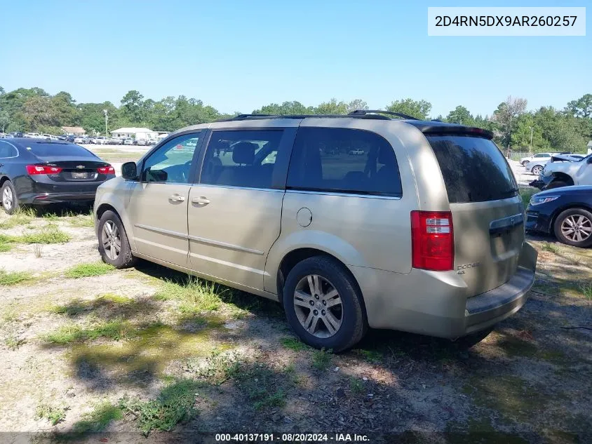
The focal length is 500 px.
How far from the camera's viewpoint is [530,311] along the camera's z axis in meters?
4.94

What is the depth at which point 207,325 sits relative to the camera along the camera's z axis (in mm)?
4499

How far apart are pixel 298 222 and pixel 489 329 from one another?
6.59ft

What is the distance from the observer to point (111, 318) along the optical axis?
4593mm

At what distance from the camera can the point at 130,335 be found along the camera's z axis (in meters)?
4.22

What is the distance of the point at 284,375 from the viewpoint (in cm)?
354

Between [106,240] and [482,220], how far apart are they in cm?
457

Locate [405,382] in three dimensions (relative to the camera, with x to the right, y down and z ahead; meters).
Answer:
(0.77, 1.12, 3.49)

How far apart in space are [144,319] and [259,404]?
1.90 meters

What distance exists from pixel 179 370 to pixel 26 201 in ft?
24.6

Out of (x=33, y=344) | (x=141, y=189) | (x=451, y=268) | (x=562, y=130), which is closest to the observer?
(x=451, y=268)

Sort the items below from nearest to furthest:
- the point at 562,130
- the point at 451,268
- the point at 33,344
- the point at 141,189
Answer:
1. the point at 451,268
2. the point at 33,344
3. the point at 141,189
4. the point at 562,130

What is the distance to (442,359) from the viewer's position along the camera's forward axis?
3843mm

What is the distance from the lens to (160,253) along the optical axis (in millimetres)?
5354

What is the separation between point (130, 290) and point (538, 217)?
6.52 m

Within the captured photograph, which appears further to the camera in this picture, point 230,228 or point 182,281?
point 182,281

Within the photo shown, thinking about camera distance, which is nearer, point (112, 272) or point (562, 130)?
point (112, 272)

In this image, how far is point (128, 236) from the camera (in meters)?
5.79

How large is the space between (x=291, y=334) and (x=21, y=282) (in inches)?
133

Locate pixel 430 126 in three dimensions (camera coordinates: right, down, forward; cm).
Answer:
(97, -69, 361)

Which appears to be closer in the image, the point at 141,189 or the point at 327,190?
the point at 327,190

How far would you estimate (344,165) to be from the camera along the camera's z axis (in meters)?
3.82

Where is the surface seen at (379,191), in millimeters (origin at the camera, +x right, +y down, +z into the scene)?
(592, -215, 3555)
